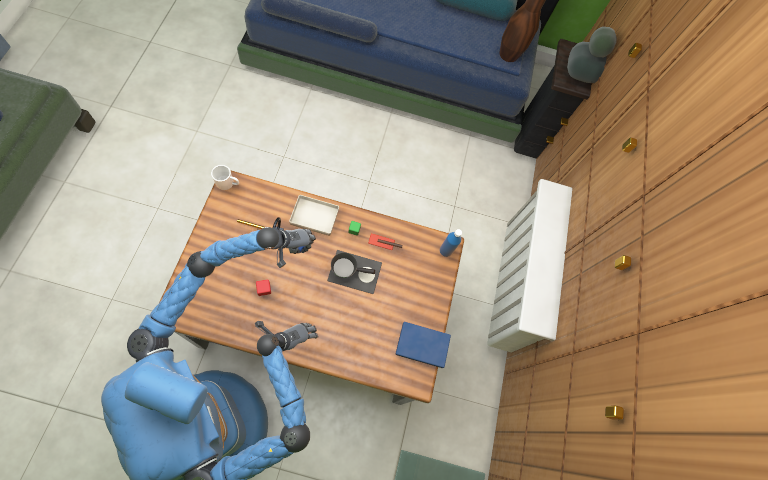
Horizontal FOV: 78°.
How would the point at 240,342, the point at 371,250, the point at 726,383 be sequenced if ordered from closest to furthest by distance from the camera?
the point at 726,383
the point at 240,342
the point at 371,250

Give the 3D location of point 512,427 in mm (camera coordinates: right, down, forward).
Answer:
(666, 971, 2444)

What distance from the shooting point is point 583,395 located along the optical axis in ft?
6.052

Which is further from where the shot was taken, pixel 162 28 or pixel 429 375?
pixel 162 28

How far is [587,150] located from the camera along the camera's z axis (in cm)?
249.5

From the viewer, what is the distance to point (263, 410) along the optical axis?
7.992 ft

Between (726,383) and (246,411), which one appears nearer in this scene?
(726,383)

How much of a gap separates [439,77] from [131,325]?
237.7cm

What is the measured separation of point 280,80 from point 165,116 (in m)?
0.823

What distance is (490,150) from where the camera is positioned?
133.69 inches

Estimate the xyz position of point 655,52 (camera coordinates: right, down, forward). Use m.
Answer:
(1.188, -0.821, 2.065)

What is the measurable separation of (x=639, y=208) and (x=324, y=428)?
1.901 metres

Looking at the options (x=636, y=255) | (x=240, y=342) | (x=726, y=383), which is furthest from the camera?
(x=240, y=342)

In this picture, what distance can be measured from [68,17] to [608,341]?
401.3 centimetres

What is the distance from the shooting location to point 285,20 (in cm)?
299.7

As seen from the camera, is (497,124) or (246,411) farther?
(497,124)

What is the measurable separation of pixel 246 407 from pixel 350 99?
85.62 inches

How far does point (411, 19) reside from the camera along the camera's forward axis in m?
3.099

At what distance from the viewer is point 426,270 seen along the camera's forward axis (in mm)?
2221

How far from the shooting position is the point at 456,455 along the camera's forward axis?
8.555 feet

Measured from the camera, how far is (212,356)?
2645mm

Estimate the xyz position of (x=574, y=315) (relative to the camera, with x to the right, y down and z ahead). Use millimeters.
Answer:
(853, 338, 2114)

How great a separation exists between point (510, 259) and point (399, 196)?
2.799 ft
